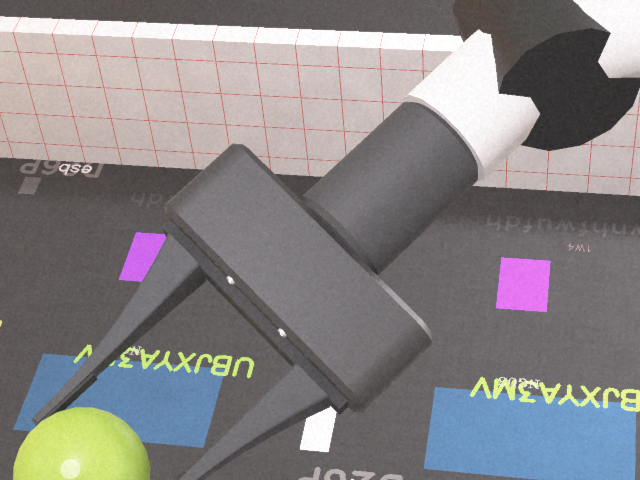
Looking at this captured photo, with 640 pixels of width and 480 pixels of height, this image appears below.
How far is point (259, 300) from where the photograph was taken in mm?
631

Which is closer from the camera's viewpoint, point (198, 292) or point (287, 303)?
point (287, 303)

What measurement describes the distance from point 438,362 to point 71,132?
1.303 feet

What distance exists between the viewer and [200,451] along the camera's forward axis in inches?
39.87

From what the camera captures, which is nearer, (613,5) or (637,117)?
(613,5)

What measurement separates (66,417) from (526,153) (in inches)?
24.74

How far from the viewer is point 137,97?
46.54 inches

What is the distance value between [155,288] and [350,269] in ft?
0.29

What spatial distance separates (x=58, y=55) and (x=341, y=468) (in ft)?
1.40

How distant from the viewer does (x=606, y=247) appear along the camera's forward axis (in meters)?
1.13

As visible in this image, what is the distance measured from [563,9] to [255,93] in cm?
54.3

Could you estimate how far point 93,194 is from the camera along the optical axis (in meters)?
1.22

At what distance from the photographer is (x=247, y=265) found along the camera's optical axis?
2.082 ft

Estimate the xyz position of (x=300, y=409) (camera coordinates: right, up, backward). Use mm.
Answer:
(-9, -75, -621)

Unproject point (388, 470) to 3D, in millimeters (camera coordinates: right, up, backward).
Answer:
(48, -163, -989)

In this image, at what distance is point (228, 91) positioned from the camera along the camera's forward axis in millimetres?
1160

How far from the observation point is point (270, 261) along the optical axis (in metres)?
0.64

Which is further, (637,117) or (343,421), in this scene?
(637,117)

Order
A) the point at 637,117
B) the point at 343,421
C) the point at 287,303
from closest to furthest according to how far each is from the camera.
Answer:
1. the point at 287,303
2. the point at 343,421
3. the point at 637,117

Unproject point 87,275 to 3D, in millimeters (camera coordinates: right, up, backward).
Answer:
(-191, -29, -1148)

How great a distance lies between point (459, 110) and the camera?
0.64 meters

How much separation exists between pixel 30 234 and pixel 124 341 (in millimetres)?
575

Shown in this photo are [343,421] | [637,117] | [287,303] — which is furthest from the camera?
[637,117]
